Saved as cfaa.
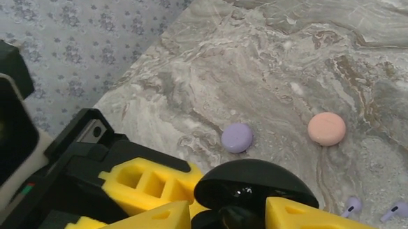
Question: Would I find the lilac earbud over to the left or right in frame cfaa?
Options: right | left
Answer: right

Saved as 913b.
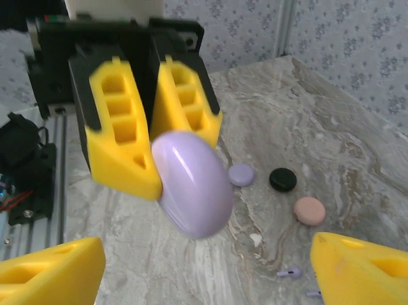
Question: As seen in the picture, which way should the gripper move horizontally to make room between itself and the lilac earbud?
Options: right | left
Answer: left

